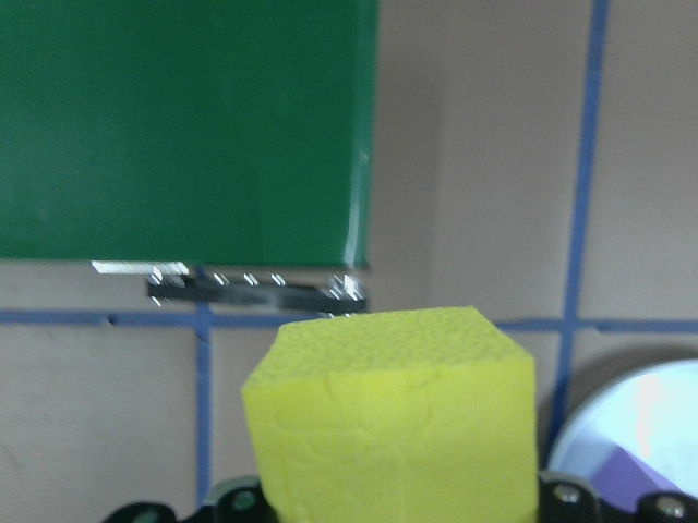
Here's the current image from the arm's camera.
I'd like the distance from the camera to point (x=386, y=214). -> The image puts point (x=386, y=214) at a depth of 31.5 cm.
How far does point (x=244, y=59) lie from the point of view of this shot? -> Seen from the camera, point (x=244, y=59) lies at a depth of 23.0 cm.
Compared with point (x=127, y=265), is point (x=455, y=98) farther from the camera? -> yep
